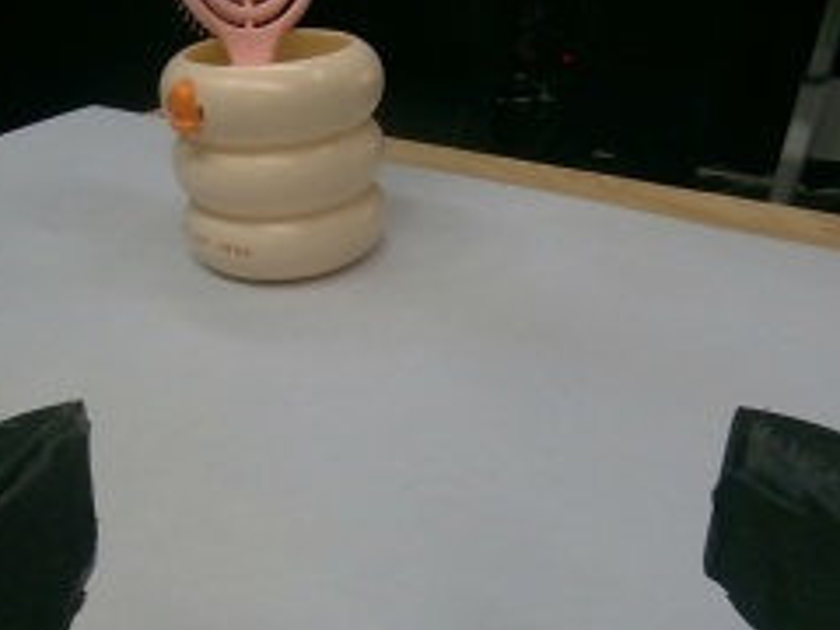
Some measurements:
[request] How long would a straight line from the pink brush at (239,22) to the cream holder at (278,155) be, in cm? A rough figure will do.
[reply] 7
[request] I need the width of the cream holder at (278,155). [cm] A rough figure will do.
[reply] 10
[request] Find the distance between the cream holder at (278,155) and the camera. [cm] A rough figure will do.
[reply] 33
